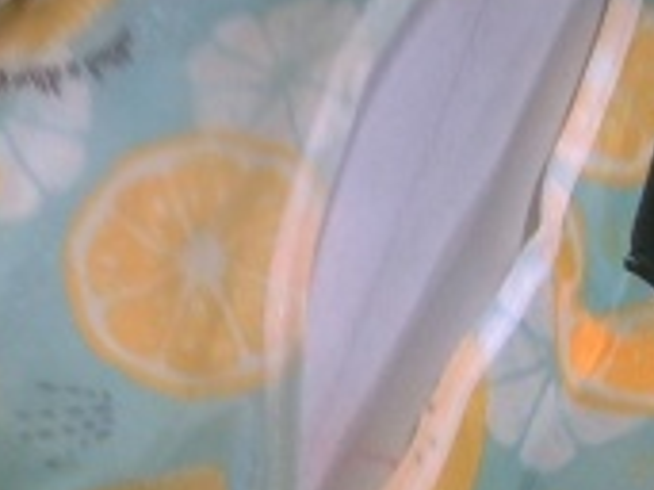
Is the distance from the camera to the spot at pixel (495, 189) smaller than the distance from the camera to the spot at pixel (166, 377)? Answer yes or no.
No

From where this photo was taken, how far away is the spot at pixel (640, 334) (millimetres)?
183 mm

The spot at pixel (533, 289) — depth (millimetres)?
182 mm

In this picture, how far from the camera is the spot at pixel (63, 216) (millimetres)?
155 mm

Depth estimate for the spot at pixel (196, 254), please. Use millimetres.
159 mm

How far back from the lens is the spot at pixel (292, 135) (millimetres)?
173 mm

